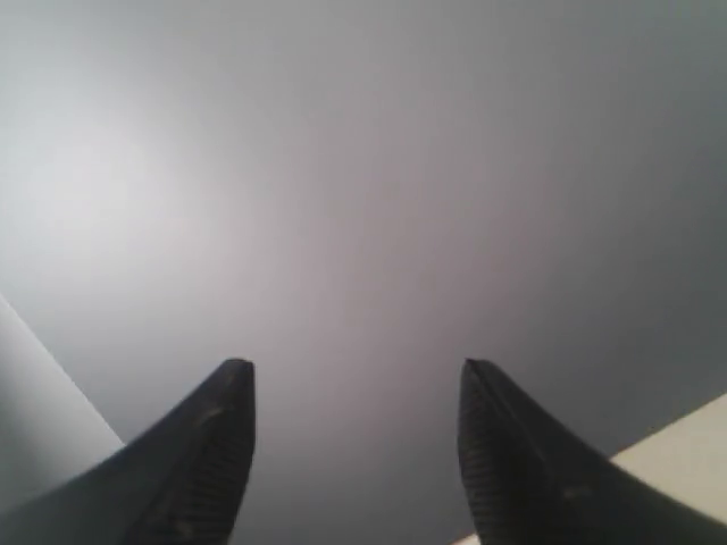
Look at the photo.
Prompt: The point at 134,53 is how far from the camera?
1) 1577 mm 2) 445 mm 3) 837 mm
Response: 3

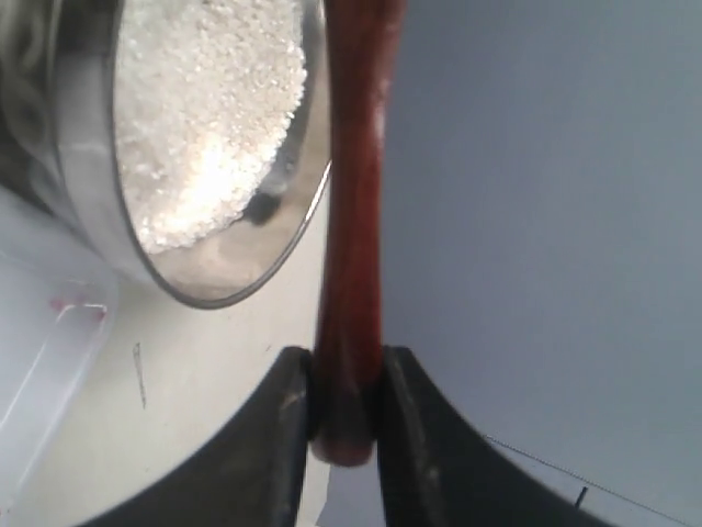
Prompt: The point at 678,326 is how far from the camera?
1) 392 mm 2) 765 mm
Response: 2

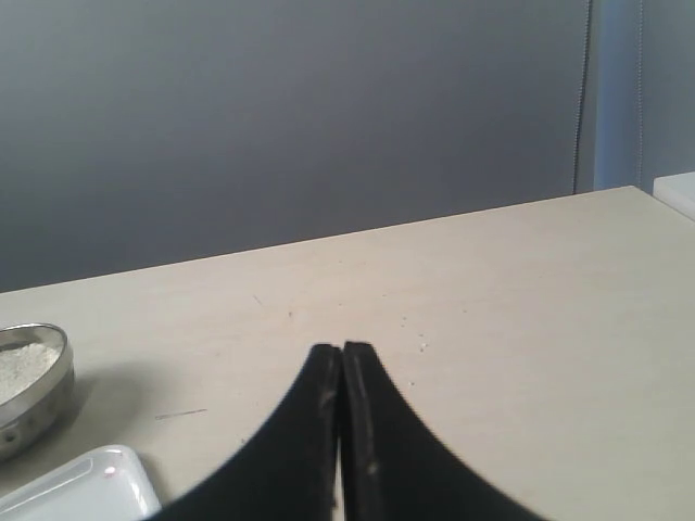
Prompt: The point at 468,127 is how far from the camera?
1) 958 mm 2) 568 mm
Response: 1

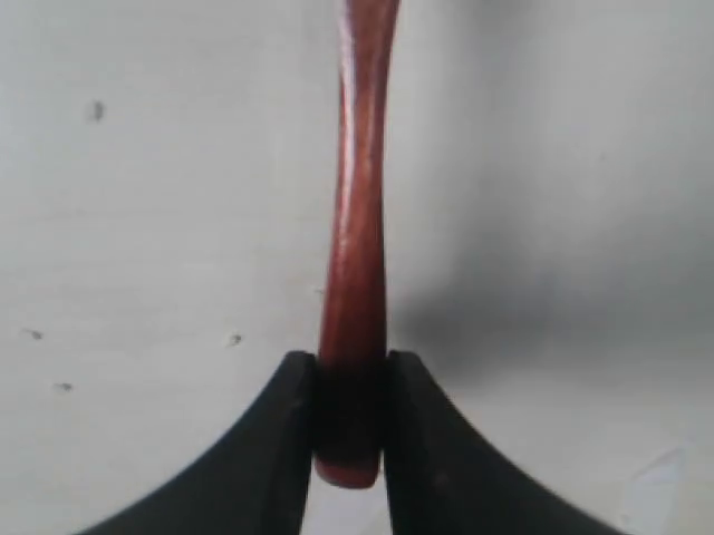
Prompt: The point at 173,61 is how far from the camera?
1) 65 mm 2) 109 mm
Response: 2

